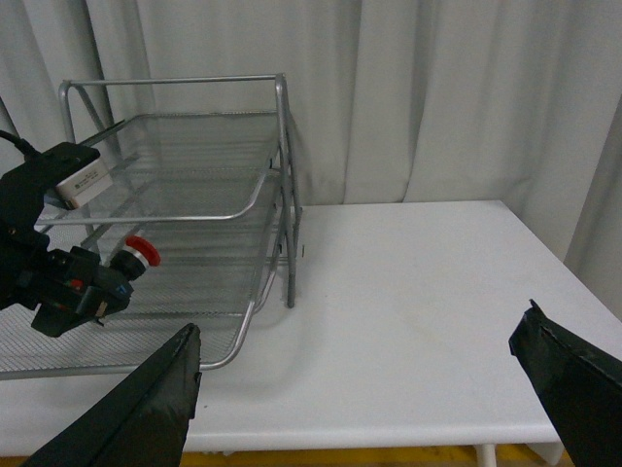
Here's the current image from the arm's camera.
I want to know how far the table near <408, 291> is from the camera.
~52.0 centimeters
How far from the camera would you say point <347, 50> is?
~57.8 centimeters
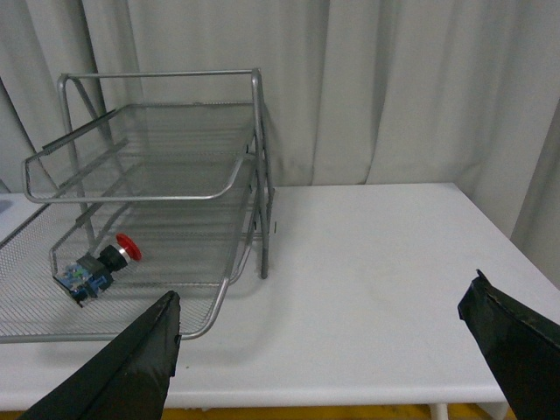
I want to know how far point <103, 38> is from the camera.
~55.8 centimeters
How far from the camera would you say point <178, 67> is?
~59.7 centimeters
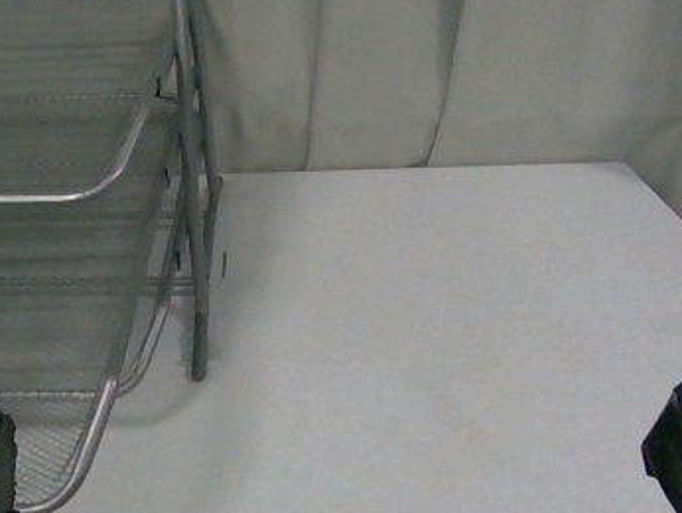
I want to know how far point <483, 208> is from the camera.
~69.3 centimeters
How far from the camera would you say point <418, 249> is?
~63.4 centimeters
